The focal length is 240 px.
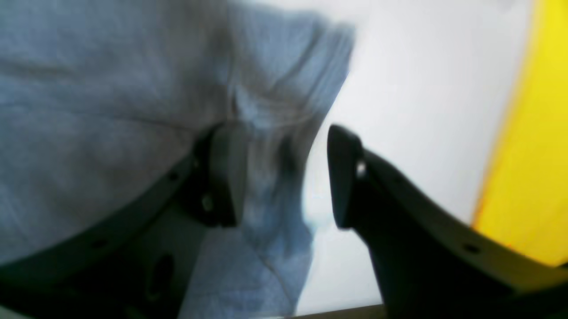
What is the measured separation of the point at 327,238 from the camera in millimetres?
238

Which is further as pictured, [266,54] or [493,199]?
[493,199]

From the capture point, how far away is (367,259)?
260mm

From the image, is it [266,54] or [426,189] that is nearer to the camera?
[266,54]

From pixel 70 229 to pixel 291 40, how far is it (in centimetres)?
21.0

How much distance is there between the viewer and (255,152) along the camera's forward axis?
0.638 feet

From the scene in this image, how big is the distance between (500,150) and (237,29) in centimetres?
30.5

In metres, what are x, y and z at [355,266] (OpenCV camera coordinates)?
(0.076, 0.114, 0.258)

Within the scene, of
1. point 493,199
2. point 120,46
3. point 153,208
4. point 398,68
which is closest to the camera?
point 153,208

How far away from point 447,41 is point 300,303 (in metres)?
0.285

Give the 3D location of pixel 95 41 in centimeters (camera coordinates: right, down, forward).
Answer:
(-11.4, -7.1, 14.5)

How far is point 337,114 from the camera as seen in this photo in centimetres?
20.6

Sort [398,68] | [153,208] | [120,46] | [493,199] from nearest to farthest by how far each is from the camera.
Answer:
[153,208], [120,46], [398,68], [493,199]

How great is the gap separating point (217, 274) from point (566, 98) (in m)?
0.433

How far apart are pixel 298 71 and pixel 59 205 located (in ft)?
0.639

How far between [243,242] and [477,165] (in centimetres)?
26.4

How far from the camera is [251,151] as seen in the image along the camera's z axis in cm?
19.4

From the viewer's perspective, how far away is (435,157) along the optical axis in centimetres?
24.8

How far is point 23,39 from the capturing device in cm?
13.3

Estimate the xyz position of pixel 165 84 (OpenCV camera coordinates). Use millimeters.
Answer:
(-80, -51, 164)

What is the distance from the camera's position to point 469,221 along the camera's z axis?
0.287 metres

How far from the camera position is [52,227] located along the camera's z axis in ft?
0.551

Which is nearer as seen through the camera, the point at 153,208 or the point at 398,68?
the point at 153,208
